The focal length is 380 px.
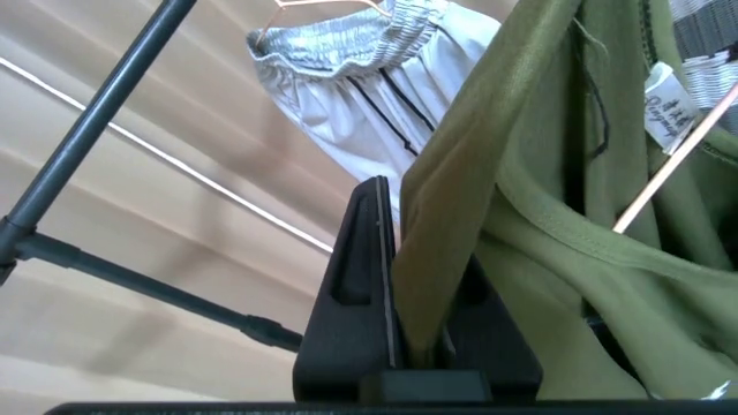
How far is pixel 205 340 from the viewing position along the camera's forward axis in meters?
0.712

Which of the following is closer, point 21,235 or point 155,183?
point 21,235

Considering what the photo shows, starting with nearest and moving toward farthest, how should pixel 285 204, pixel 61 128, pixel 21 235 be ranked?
pixel 21 235
pixel 61 128
pixel 285 204

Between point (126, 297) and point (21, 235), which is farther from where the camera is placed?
point (126, 297)

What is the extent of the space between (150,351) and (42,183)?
425mm

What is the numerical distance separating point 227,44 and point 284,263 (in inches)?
16.01

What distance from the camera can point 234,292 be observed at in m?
0.718

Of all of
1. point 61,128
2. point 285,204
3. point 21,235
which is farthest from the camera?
point 285,204

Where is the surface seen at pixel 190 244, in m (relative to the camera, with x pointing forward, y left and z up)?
(0.645, 0.300, -0.065)

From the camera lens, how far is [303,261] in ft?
2.556

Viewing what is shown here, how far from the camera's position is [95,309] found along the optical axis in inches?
23.35

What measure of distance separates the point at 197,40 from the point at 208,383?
0.635 m

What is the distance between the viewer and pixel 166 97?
562 mm

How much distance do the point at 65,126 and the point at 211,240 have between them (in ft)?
0.872

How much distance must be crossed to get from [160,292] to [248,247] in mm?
285

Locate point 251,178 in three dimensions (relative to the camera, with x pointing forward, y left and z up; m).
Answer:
(0.672, 0.203, 0.052)

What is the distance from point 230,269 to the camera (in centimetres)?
69.7

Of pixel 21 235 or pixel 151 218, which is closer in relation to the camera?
pixel 21 235

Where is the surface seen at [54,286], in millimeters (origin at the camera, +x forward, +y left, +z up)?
(556, 463, -119)

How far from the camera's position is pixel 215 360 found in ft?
2.423

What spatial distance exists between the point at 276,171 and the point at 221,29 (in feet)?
0.802

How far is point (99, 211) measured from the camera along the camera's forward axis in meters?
0.560

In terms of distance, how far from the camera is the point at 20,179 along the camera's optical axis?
1.639 ft
